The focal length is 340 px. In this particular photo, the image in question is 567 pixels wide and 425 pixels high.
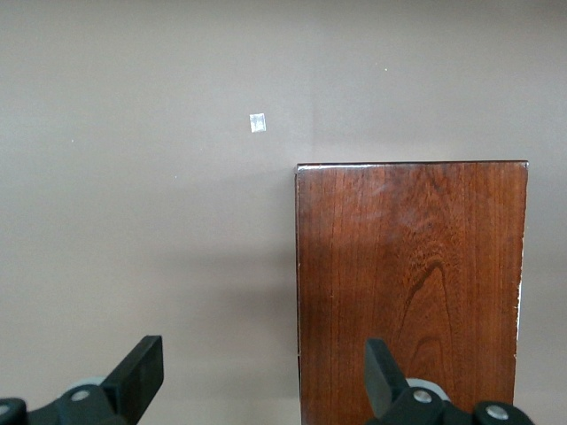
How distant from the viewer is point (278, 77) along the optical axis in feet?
1.85

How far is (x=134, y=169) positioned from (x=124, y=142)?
1.84 inches

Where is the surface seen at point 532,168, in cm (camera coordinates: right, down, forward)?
(42.1, -8.2, 58.3)

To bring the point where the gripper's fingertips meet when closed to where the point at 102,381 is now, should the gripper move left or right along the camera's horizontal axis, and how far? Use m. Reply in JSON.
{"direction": "left", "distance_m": 0.053}

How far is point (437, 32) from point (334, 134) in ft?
0.77

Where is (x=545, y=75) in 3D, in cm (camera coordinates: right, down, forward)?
(43.0, -23.3, 56.5)

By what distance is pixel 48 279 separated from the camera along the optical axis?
1.979 feet

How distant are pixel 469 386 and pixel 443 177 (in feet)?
0.83

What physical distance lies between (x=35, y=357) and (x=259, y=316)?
415mm

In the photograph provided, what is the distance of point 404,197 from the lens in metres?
0.38

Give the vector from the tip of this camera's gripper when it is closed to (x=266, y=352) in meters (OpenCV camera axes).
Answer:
(-0.026, 0.185, 0.456)

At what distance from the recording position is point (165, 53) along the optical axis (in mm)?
559

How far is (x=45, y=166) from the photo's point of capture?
1.902 ft

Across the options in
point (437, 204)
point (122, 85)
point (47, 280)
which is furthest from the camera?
point (47, 280)

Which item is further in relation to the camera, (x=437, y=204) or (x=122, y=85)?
(x=122, y=85)

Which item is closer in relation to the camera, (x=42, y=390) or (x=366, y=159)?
(x=366, y=159)

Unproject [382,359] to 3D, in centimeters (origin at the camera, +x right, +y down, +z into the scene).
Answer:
(3.6, 5.4, 12.8)

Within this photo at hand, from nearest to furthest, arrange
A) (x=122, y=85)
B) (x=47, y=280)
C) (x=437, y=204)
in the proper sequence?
(x=437, y=204), (x=122, y=85), (x=47, y=280)

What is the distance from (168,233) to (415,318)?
1.360ft

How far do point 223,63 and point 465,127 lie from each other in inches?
16.46

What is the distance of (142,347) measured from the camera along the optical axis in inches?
5.45

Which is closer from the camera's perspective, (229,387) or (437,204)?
(437,204)

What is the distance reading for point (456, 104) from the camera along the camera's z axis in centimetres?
57.1

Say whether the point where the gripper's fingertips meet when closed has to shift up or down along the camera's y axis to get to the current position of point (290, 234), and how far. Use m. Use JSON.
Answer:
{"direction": "up", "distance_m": 0.031}

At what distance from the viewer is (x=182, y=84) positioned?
1.855 ft

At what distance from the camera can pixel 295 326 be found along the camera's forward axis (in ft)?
2.01

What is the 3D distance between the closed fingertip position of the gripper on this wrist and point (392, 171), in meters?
0.27
